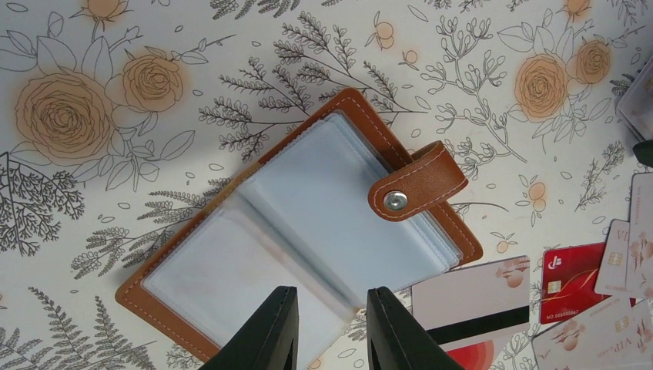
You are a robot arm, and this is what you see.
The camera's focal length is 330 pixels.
[INFO] dist the shiny metal snap located at (395, 200) to the surface at (535, 68) (cm): 14
[INFO] the shiny metal snap located at (395, 200)-to-surface at (337, 328) depth gap (cm): 5
[INFO] distance camera to the surface at (507, 77) (cm): 20
